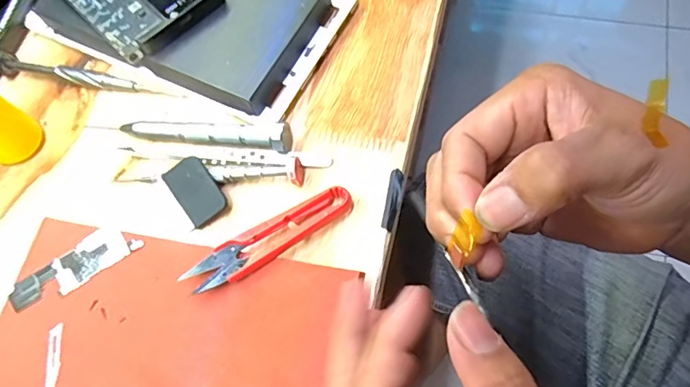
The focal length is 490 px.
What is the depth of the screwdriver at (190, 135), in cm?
30.6
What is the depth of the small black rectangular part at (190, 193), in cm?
29.6
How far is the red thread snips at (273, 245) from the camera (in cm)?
28.4
